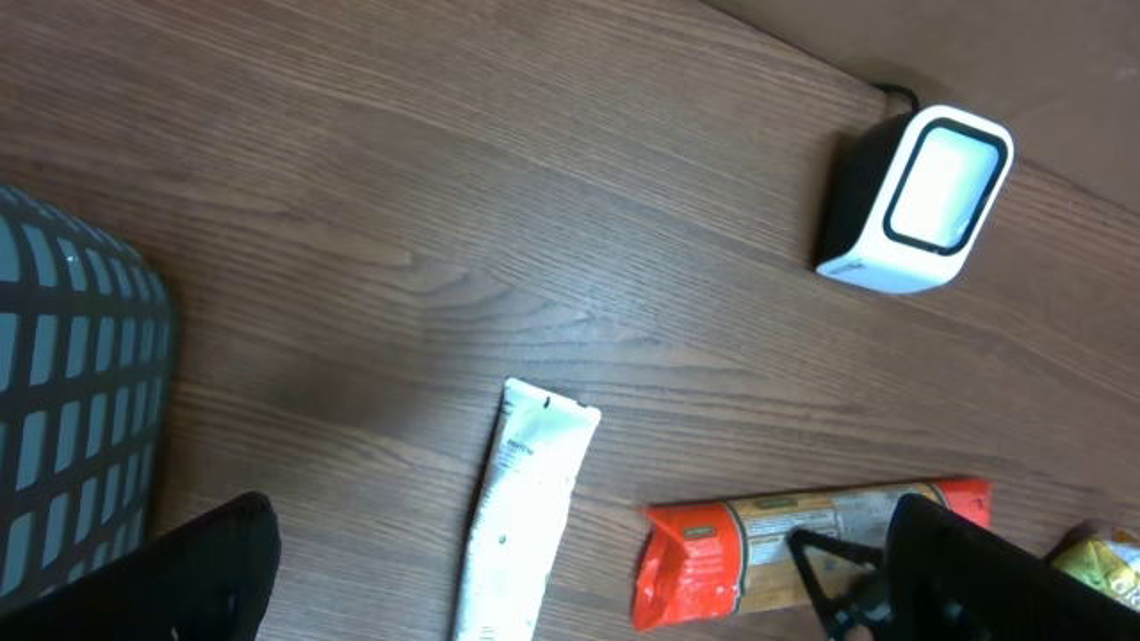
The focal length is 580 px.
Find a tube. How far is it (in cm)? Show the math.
Pixel: (544, 430)
Edges: (477, 507), (564, 527)
Size in pixels = sqrt((564 - 477)^2 + (527 - 507)^2) = 89 px
Physical size: about 6.0 cm
Distance = focal length * physical size / size in pixels = 580 * 6.0 / 89 = 39.1 cm
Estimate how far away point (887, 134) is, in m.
0.399
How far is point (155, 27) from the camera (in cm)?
35.3
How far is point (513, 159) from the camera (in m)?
0.403
